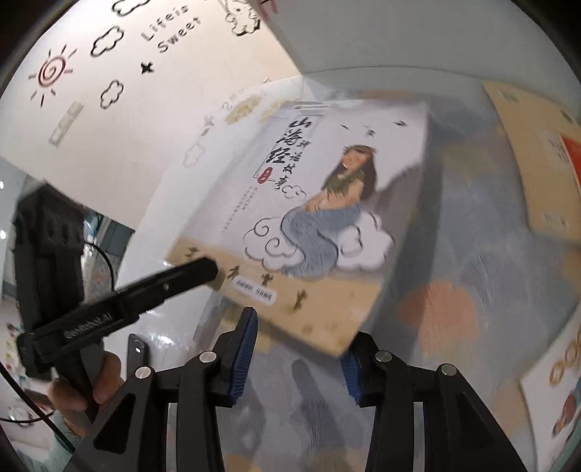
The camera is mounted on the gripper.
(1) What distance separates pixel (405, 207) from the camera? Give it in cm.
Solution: 12.1
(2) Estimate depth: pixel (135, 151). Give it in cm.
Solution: 91.9
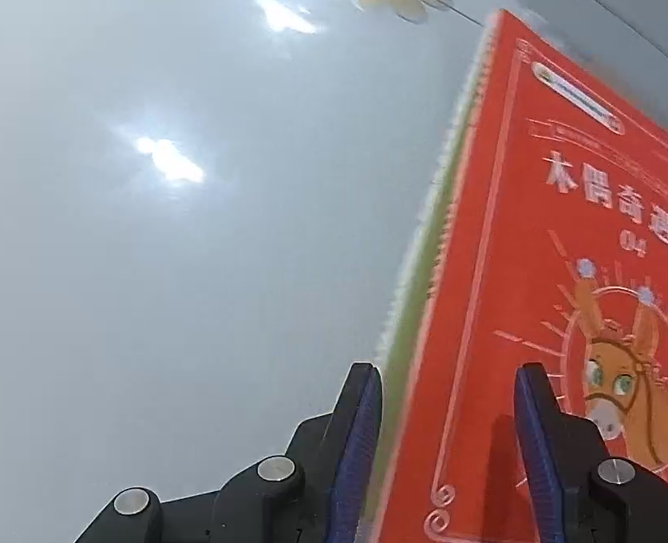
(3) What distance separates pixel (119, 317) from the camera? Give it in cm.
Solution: 14.6
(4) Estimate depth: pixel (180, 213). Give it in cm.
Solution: 16.2
